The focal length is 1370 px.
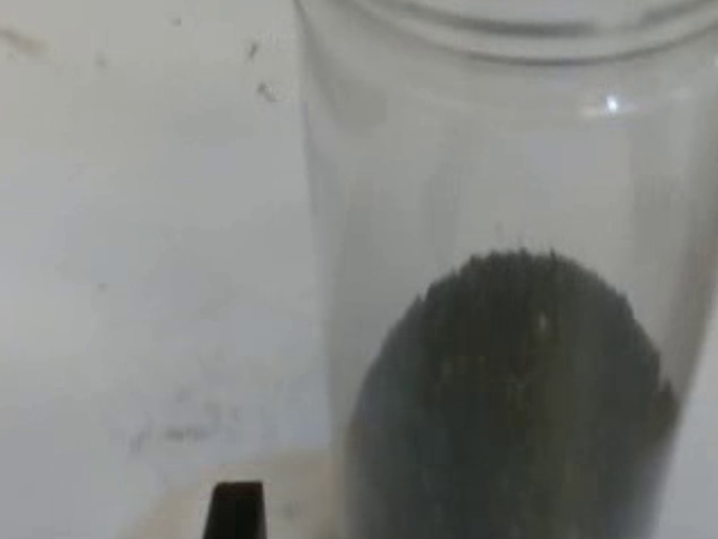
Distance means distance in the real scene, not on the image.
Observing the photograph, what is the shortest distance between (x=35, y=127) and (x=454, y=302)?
238 mm

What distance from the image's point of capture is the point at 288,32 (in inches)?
16.83

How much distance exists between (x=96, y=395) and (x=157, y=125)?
0.098m

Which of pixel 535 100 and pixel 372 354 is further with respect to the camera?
pixel 372 354

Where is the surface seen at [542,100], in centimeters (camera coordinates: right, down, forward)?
(2.3, -2.1, 17.4)

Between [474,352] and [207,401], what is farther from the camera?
[207,401]

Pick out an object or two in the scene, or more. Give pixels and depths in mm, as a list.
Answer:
- jar [535,241]: 189 mm

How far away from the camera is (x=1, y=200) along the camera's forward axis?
386mm

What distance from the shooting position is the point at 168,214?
379 millimetres

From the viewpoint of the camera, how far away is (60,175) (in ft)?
1.285

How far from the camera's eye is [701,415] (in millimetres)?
325

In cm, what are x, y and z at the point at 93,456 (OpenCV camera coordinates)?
(-6.4, 4.5, 32.7)

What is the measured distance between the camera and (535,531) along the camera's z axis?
0.781 feet

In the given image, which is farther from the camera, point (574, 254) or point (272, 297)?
point (272, 297)

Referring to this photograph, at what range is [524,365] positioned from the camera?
0.207 metres

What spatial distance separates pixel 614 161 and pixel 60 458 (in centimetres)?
18.9

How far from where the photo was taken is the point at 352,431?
0.794 ft

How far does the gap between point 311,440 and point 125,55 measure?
158 mm
